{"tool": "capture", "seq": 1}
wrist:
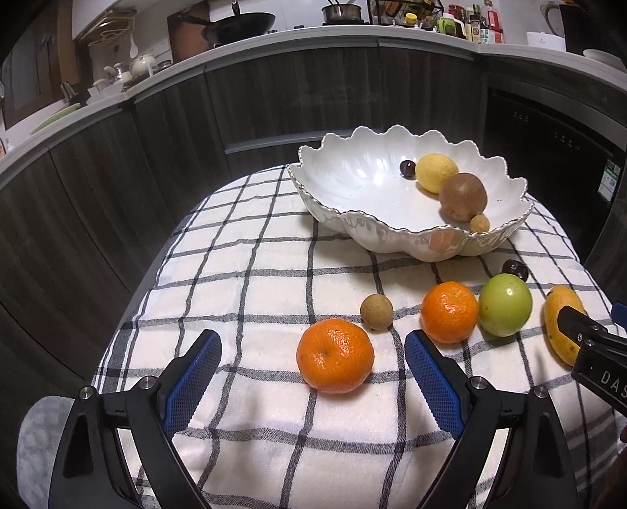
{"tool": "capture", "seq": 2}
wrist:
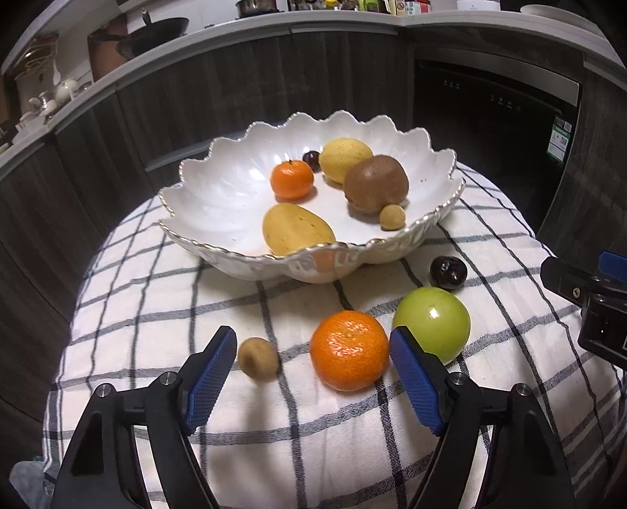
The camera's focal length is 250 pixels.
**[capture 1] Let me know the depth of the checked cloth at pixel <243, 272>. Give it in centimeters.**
roughly 24.1 cm

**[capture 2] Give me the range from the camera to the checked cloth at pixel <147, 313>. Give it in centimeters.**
roughly 18.4 cm

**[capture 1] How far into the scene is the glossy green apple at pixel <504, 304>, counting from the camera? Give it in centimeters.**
roughly 13.5 cm

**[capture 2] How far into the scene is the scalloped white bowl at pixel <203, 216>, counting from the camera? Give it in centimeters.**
roughly 23.4 cm

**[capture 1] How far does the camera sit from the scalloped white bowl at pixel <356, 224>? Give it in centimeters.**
roughly 18.4 cm

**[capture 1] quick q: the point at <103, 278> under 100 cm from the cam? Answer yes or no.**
yes

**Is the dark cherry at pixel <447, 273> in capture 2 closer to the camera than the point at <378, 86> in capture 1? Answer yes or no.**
yes

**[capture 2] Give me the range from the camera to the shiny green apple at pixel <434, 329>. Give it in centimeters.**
roughly 11.4 cm

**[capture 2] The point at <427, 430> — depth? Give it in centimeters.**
roughly 10.5 cm

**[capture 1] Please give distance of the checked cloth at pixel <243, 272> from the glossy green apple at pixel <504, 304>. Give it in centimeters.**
roughly 23.3 cm

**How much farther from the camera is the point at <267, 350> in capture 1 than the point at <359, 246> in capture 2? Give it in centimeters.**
4.5 cm

